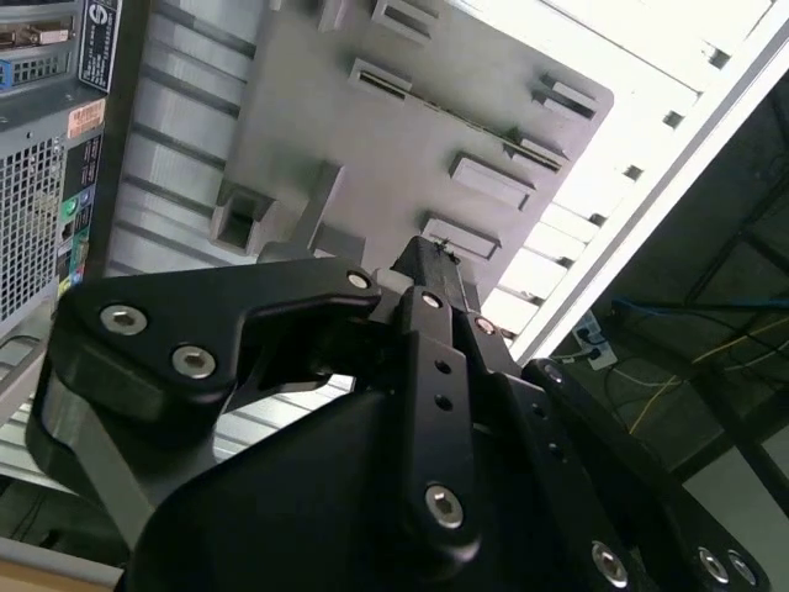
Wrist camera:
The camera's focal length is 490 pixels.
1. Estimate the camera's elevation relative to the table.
The camera is at 0.325 m.
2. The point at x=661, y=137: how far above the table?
Its height is 0.000 m.
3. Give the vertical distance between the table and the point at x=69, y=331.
It's 0.270 m up.
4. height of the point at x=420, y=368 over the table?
Its height is 0.257 m.
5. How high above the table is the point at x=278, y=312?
Its height is 0.249 m.
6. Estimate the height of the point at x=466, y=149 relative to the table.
Its height is 0.000 m.
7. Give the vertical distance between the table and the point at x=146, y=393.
Its height is 0.276 m.
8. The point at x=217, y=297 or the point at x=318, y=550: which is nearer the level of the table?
The point at x=217, y=297 is lower.
